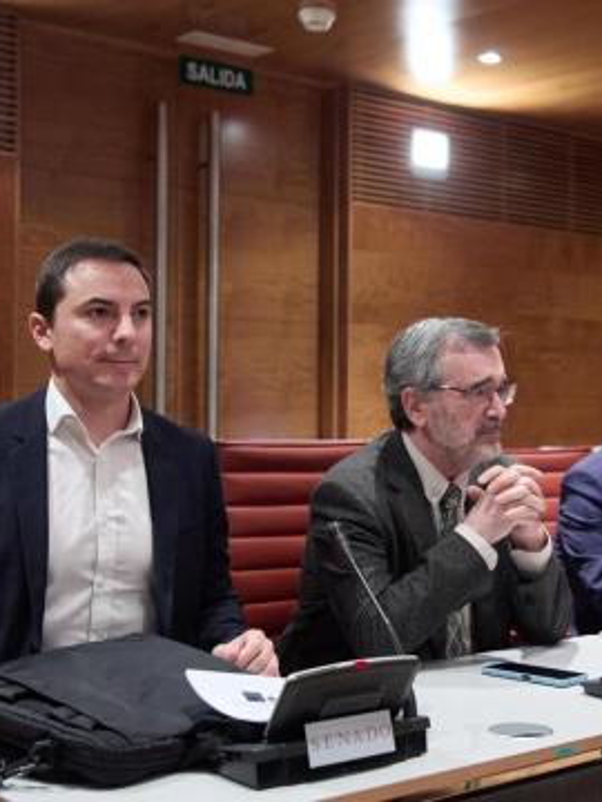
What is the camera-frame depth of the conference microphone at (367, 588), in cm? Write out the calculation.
Opposite edges: (332, 522), (402, 655)
Physical size across the line of sight ≈ 24.6 cm
Size in the image = √((402 − 332)² + (655 − 522)²) = 150 px
Focal length ≈ 1270 px
Distance = focal length × physical size ÷ size in the image = 1270 × 24.6 ÷ 150 = 208.3 cm
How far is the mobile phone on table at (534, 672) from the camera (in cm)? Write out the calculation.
Opposite edges: (484, 666), (585, 681)
Physical size across the line of sight ≈ 16.9 cm
Size in the image = √((585 − 484)² + (681 − 666)²) = 102 px
Distance = focal length × physical size ÷ size in the image = 1270 × 16.9 ÷ 102 = 210.4 cm
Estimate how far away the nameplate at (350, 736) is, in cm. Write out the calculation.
Opposite edges: (306, 748), (393, 732)
Physical size across the line of sight ≈ 10.7 cm
Size in the image = √((393 − 306)² + (748 − 732)²) = 88 px
Distance = focal length × physical size ÷ size in the image = 1270 × 10.7 ÷ 88 = 154.4 cm
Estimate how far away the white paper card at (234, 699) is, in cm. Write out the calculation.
Opposite edges: (184, 676), (283, 687)
Physical size across the line of sight ≈ 12.3 cm
Size in the image = √((283 − 184)² + (687 − 676)²) = 100 px
Distance = focal length × physical size ÷ size in the image = 1270 × 12.3 ÷ 100 = 156.2 cm
